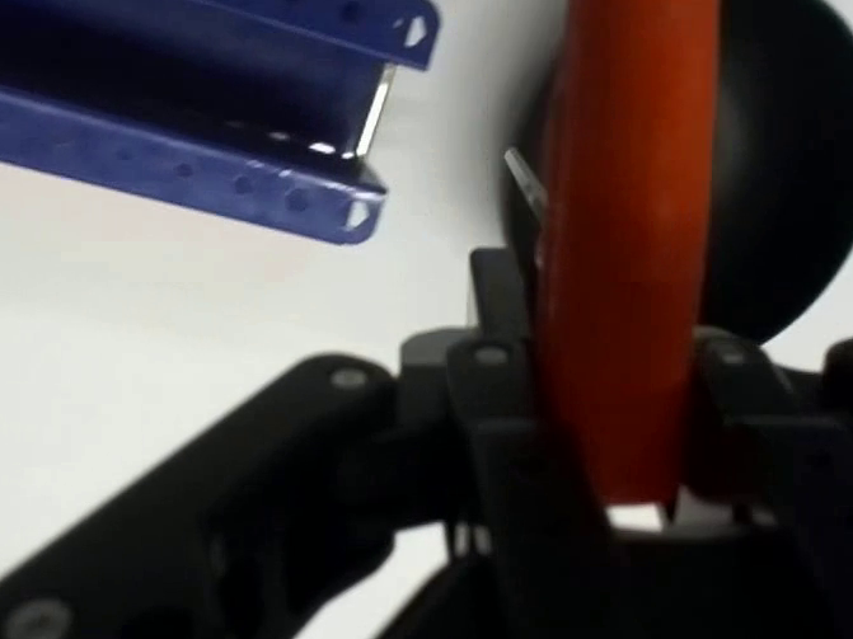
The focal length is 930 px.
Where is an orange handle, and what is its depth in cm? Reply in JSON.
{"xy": [632, 106], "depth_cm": 12.0}
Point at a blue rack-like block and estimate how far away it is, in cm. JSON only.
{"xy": [158, 40], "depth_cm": 38.0}
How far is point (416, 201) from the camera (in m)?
0.452
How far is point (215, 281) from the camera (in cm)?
44.8
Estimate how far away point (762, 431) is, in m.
0.104
